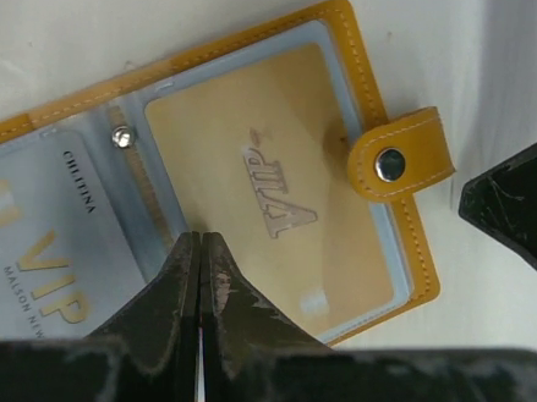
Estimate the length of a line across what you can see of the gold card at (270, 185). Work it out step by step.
True size ≈ 8.6 cm
Opposite edges: (229, 72), (324, 331)
Size in the image = √((324 − 229)² + (331 − 72)²) = 276 px
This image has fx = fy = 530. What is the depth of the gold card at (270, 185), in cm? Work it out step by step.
Depth = focal length × true size / size in the image = 530 × 8.6 / 276 = 16.5 cm
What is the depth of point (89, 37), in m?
0.147
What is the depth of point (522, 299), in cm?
19.9
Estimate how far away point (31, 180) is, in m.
0.144
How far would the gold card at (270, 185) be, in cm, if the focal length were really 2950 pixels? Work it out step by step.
Depth = focal length × true size / size in the image = 2950 × 8.6 / 276 = 91.9 cm
